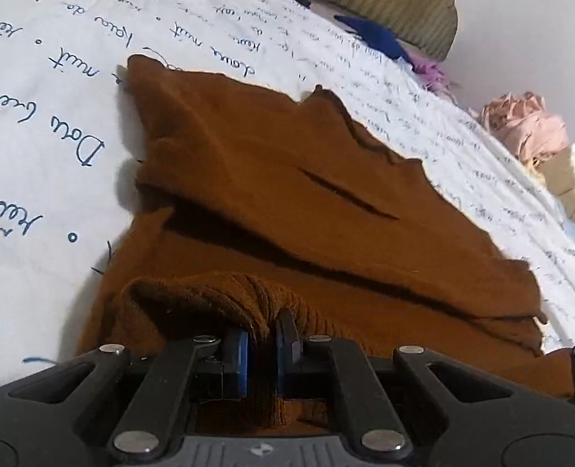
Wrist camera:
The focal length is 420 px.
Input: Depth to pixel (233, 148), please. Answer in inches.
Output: 11.2 inches
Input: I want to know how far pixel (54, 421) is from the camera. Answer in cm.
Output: 6.0 centimeters
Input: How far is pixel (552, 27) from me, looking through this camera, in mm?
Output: 1874 millimeters
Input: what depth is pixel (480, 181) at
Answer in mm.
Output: 642 millimeters
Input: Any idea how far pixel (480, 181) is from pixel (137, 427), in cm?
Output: 68.2 centimeters
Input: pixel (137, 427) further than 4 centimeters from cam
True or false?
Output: true
